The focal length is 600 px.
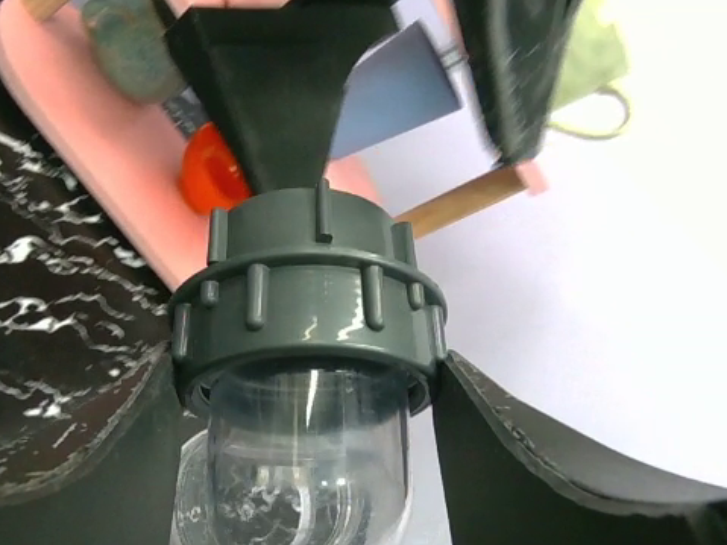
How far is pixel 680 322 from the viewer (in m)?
0.713

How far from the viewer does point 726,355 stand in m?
0.688

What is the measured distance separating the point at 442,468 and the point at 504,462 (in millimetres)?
45

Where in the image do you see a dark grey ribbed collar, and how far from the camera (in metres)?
[308,305], 0.116 metres

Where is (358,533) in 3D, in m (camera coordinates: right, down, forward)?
(-0.001, 0.051, 0.117)

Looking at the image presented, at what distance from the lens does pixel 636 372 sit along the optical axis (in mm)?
719

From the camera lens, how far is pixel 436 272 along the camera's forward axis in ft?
2.807

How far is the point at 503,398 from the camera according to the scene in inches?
4.24

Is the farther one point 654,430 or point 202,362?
point 654,430

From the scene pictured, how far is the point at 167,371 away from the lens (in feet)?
0.404

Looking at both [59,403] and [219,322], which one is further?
[59,403]

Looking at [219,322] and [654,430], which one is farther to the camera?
[654,430]

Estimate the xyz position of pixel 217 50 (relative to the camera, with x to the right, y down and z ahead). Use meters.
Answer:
(-0.044, -0.067, 0.178)

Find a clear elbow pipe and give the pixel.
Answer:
(301, 486)

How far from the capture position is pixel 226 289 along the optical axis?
0.123 m

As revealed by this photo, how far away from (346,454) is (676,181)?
0.757m

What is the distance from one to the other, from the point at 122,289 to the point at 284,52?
0.388m

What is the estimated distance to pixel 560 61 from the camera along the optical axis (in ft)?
0.452
